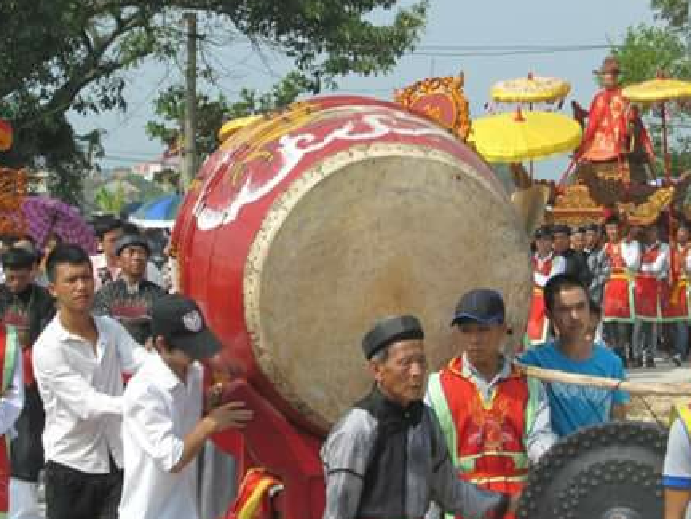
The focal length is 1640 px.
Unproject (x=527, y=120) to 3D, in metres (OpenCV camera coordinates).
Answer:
(1.95, -1.49, 17.59)

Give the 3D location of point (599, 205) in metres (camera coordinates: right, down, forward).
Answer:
(3.32, -0.71, 21.44)

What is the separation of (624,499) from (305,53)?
20.4 m

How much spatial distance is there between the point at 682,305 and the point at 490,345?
14.7 m

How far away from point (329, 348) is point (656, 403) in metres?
10.3

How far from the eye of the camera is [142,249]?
967 cm

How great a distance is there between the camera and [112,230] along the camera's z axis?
431 inches

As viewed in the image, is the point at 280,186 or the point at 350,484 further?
the point at 280,186

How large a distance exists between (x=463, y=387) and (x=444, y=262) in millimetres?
644

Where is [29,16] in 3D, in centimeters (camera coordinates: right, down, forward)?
(-450, -345, 2337)

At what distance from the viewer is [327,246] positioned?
20.2 feet

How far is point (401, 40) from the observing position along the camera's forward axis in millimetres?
25135

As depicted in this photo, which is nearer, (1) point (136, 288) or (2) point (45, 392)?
(2) point (45, 392)

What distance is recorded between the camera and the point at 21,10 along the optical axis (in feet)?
76.3

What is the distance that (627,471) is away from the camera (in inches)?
194

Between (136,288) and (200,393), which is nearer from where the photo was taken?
(200,393)

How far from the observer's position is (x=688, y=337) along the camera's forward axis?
20270 millimetres

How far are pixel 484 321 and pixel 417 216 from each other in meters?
0.72

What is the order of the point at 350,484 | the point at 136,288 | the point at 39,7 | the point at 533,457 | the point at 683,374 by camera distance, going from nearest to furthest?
the point at 350,484 → the point at 533,457 → the point at 136,288 → the point at 683,374 → the point at 39,7

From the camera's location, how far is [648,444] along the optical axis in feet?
16.2

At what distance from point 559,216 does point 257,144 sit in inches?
610

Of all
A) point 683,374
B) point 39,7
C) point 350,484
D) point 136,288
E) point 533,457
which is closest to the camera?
point 350,484

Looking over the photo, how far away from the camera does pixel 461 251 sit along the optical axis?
6.29 metres
